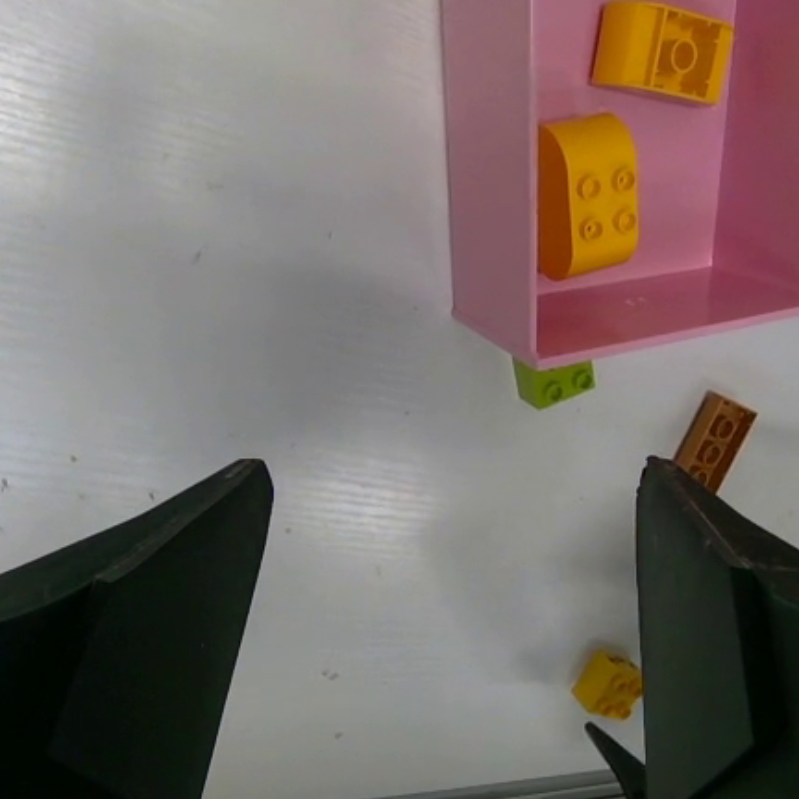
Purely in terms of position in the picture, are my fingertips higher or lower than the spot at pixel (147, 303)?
Lower
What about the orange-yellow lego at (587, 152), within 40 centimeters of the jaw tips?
Yes
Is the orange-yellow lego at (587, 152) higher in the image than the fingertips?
Yes
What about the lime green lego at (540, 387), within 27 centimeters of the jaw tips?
Yes
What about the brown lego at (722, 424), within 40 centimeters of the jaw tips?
Yes
